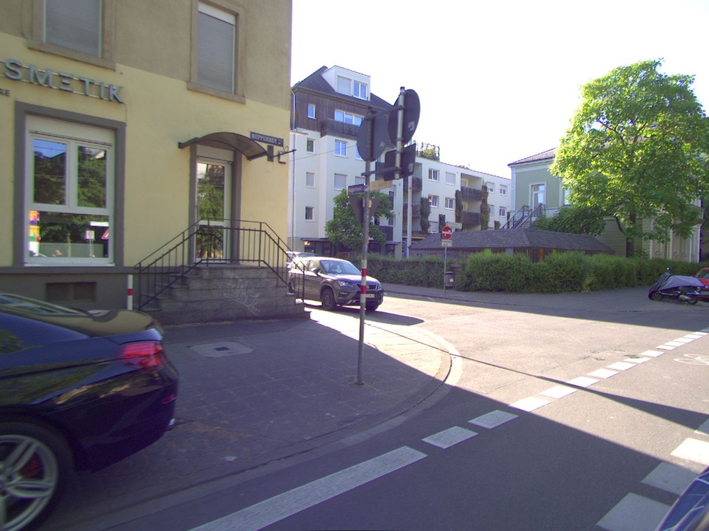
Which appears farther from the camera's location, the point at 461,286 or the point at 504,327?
the point at 461,286

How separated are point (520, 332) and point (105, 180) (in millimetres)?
8889

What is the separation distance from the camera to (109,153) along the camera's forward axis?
28.0ft

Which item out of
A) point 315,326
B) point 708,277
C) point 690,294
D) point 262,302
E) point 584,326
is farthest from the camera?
point 708,277

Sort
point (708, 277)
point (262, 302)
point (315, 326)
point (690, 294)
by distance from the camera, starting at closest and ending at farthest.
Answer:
1. point (315, 326)
2. point (262, 302)
3. point (690, 294)
4. point (708, 277)

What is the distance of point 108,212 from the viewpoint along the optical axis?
857 centimetres

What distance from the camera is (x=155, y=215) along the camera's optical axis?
8.93 metres

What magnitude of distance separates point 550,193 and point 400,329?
107ft

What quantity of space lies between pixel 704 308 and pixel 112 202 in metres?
18.5

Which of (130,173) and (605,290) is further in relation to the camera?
(605,290)

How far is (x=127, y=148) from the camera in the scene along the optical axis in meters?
8.55

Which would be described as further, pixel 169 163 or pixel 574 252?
pixel 574 252

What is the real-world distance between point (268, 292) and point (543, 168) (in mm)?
34460

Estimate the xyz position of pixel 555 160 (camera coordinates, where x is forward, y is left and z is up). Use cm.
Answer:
(3003, -1376, 691)

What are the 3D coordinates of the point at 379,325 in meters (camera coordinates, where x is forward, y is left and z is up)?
(9.60, -0.53, -1.26)

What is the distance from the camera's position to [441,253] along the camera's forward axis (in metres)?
23.6

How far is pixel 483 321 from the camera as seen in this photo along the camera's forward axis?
11.0m

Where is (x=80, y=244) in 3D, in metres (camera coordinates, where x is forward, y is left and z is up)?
(8.62, 5.36, 0.39)

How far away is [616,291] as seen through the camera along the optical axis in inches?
777

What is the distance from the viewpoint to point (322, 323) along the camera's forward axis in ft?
29.8

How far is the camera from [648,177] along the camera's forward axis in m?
26.2

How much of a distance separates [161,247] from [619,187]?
25203mm

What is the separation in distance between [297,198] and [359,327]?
2904 cm
